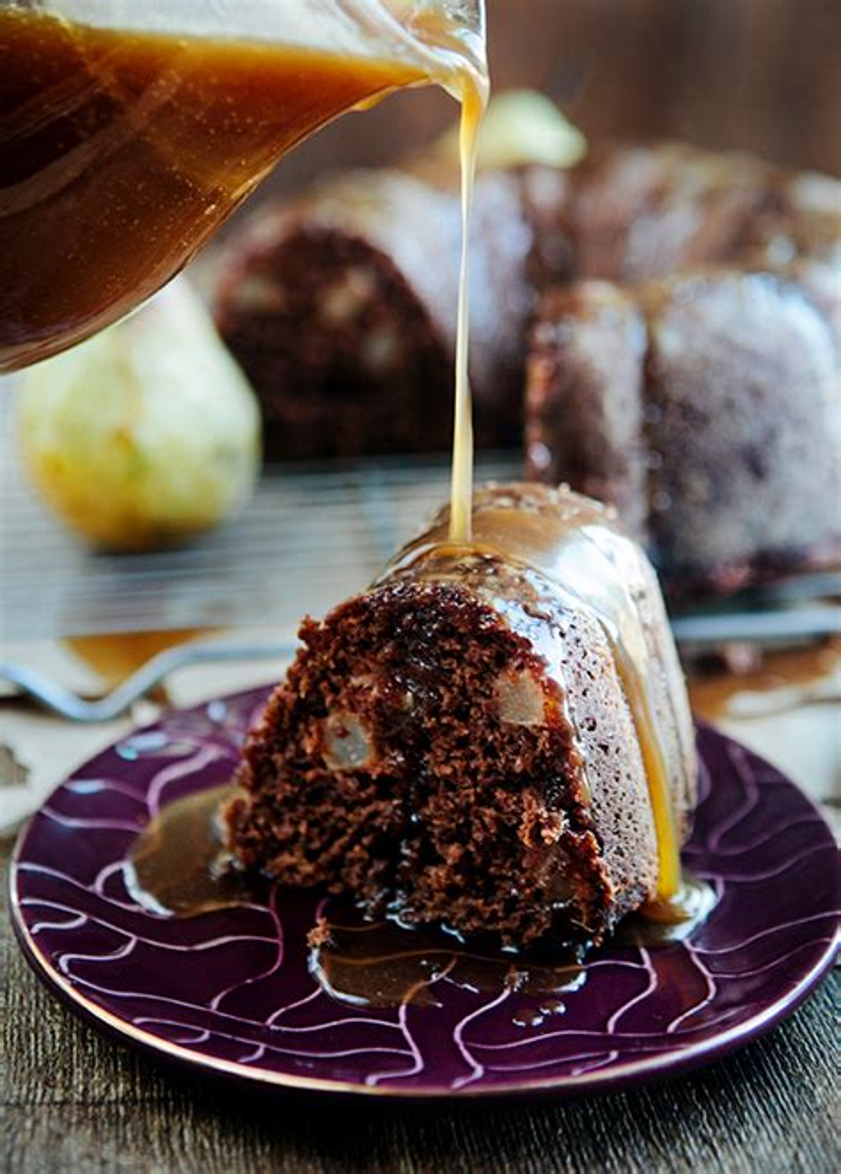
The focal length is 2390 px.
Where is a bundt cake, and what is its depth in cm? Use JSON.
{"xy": [481, 733], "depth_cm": 52.1}
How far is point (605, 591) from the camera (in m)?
0.541
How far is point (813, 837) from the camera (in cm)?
55.5
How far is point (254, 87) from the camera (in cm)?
48.2
